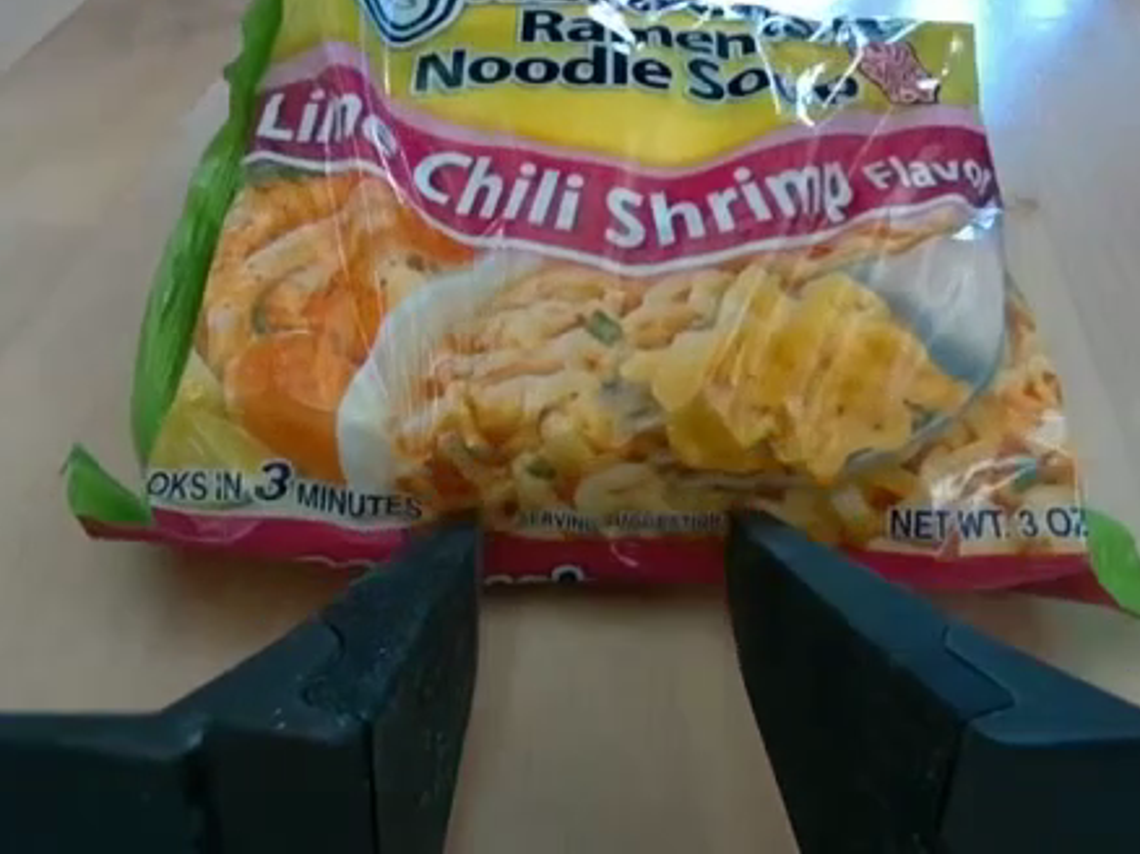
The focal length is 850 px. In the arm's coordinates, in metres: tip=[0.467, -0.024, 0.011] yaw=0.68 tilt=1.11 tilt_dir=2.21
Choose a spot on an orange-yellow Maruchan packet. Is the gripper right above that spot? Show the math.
Orange-yellow Maruchan packet: at (586, 295)
Spot straight below the gripper: (600, 540)
Error right in the picture ≈ -0.003 m
Error up in the picture ≈ 0.025 m
Picture right, in the arm's axes = (cos(yaw), sin(yaw)) = (cos(0.68), sin(0.68)) = (0.778, 0.629)
Picture up, in the arm's axes = (-sin(yaw), cos(yaw)) = (-0.629, 0.778)
Move = error right × picture right + error up × picture up = -0.003 × (0.778, 0.629) + 0.025 × (-0.629, 0.778) = (-0.018, 0.018) m
Goal = tip + move = (0.467, -0.024) + (-0.018, 0.018) = (0.449, -0.006) m
Length of the move = √((-0.018)² + 0.018²) = 0.025 m
Lined up (within 0.02 m)? 0.025 ≥ 0.02, so no
